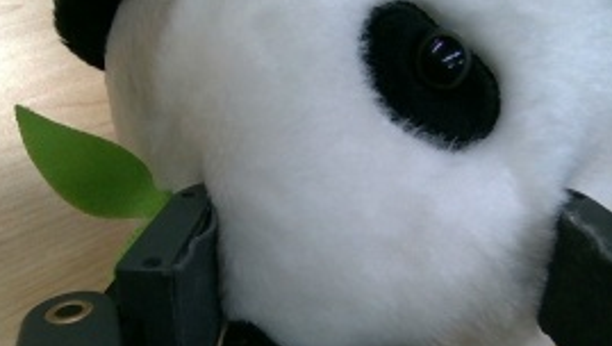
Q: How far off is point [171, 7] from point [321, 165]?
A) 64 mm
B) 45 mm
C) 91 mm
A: B) 45 mm
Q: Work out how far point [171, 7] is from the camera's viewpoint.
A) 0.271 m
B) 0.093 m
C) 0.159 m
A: B) 0.093 m
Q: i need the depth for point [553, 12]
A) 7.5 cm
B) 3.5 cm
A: A) 7.5 cm
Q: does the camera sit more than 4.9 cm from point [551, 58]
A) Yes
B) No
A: A) Yes
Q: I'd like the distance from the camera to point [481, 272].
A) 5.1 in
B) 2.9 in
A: B) 2.9 in
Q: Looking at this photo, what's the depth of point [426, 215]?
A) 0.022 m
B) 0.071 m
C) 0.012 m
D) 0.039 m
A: B) 0.071 m
